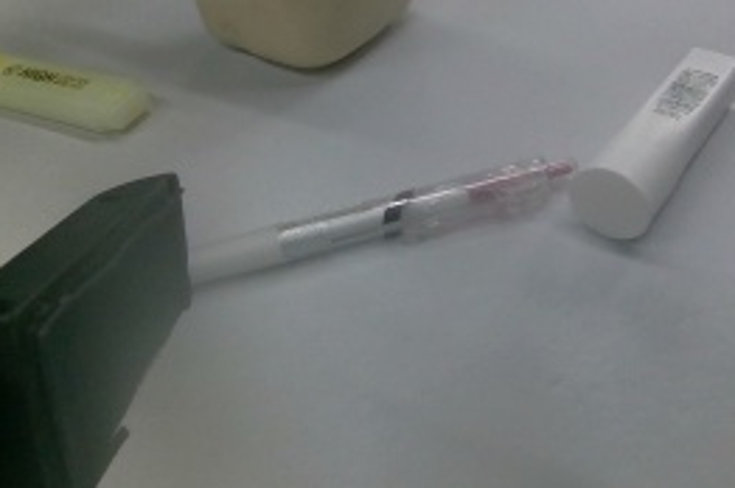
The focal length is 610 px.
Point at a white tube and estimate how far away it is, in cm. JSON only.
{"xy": [621, 186], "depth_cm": 17.0}
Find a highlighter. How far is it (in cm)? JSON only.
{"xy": [96, 102], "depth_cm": 23.3}
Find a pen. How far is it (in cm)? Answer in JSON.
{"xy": [506, 192], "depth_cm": 19.1}
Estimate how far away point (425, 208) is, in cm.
18.5
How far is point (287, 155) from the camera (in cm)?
22.1
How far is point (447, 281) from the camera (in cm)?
17.3
